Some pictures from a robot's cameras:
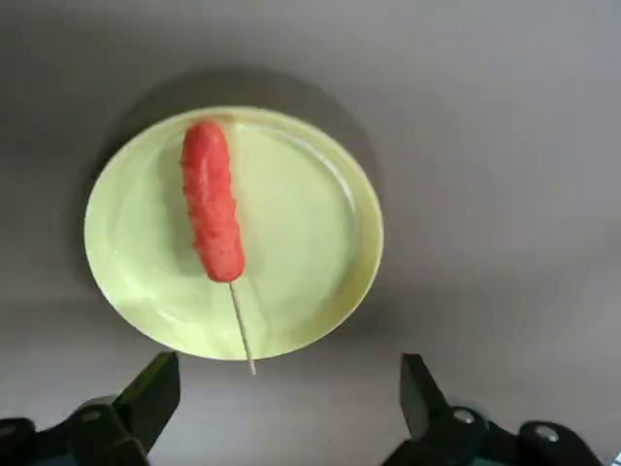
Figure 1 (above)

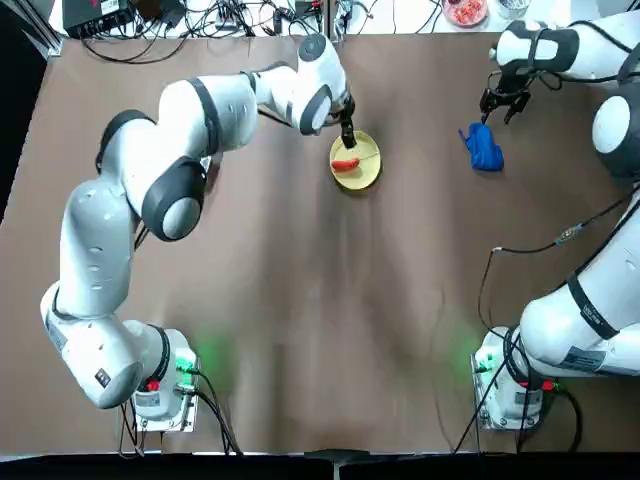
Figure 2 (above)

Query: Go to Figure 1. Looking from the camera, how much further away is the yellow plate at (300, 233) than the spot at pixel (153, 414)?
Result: 14.2cm
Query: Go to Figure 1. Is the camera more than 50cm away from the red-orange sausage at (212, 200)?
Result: No
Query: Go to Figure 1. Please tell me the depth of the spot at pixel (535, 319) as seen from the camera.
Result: 33.9cm
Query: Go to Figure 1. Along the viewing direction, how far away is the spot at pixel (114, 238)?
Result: 24.2cm
